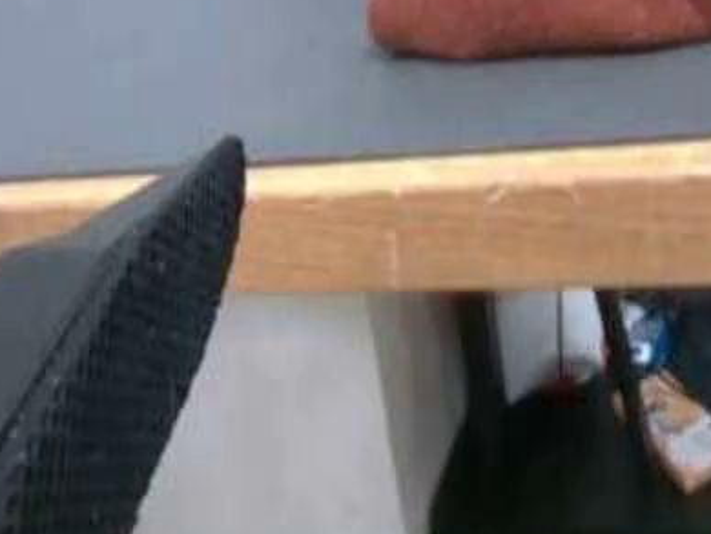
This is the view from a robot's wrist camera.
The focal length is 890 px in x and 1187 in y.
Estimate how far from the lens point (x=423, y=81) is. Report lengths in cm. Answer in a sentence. In this image, the depth of point (x=423, y=81) is roughly 26.5 centimetres.
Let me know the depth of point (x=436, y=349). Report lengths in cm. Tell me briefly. The camera sees point (x=436, y=349) at a depth of 124.7 centimetres.
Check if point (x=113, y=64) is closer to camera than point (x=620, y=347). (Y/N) Y
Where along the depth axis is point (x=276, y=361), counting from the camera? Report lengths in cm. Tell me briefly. Point (x=276, y=361) has a depth from the camera of 116.6 centimetres.
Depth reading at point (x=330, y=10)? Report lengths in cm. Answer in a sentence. Seen from the camera, point (x=330, y=10) lies at a depth of 36.2 centimetres.
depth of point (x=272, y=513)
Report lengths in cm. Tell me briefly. Point (x=272, y=513) appears at a camera distance of 125.2 centimetres.
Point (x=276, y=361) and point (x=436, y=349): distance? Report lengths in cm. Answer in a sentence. Taking depth into account, point (x=276, y=361) and point (x=436, y=349) are 22.2 centimetres apart.
